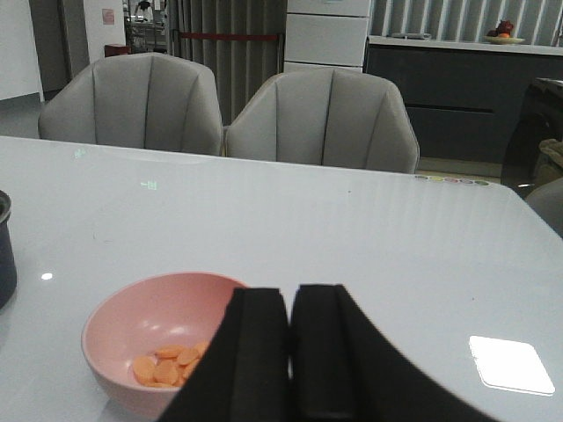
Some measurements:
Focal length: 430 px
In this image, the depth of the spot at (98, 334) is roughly 33 cm.
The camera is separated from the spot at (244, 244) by 56 cm.
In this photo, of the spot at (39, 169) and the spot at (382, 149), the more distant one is the spot at (382, 149).
